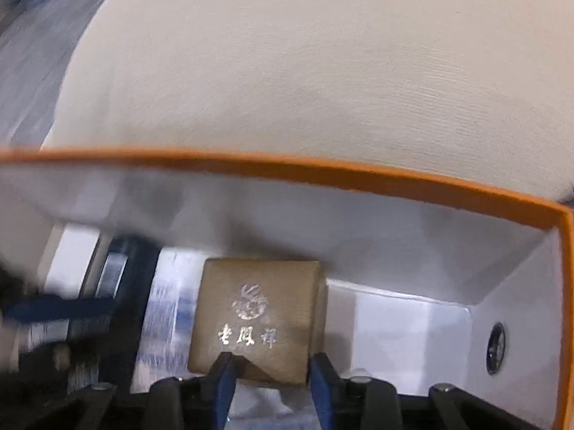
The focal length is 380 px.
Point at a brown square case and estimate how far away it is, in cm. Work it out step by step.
Location: (257, 320)
Opposite edges: (250, 380), (268, 260)
Span in the image = sqrt((268 - 250)^2 + (380 - 260)^2) = 121 px
Physical span: about 5.6 cm
Depth = focal length * physical span / span in the image = 380 * 5.6 / 121 = 17.6 cm
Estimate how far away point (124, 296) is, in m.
0.215
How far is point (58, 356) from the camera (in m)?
0.133
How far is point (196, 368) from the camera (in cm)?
17.2
